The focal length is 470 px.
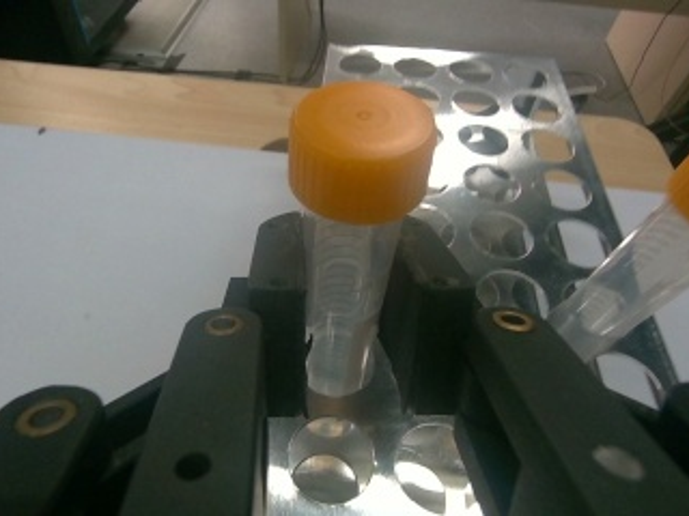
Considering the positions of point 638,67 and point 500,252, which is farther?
point 638,67

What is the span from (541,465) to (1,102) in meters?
0.400

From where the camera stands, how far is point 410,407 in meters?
0.082

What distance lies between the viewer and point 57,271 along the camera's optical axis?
21.0cm

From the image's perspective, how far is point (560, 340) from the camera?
7.1 cm

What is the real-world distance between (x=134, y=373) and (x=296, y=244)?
135 millimetres

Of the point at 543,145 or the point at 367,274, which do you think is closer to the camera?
the point at 367,274

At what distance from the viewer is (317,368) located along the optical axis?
9.7 cm

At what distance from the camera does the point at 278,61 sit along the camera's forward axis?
1.577m

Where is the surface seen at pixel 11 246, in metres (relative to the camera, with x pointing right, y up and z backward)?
(-0.163, 0.006, -0.216)

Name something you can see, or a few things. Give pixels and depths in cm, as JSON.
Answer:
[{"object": "orange cap", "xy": [364, 151], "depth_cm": 5.9}, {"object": "metal rack", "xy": [498, 162], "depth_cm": 16.9}]

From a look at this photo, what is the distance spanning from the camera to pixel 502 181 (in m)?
0.163

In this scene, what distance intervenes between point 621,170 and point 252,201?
242 mm

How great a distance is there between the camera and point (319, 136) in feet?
0.199

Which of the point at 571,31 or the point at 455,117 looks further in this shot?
the point at 571,31

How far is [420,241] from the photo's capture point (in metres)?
0.089

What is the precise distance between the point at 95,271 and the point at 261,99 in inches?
7.30

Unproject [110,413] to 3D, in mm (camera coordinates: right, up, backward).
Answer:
(-33, -22, -62)
